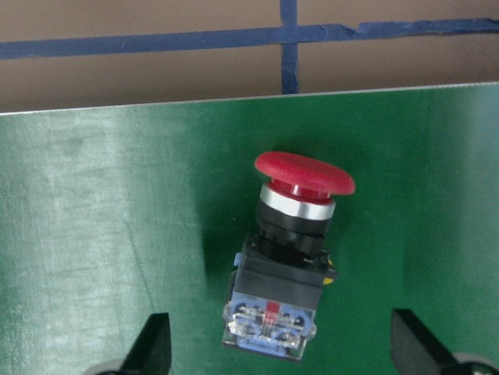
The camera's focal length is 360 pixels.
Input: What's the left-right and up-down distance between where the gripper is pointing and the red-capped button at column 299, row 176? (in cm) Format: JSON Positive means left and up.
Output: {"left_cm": -0.7, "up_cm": 6.3}
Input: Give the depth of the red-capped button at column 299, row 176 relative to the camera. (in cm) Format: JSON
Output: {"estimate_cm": 14.5}
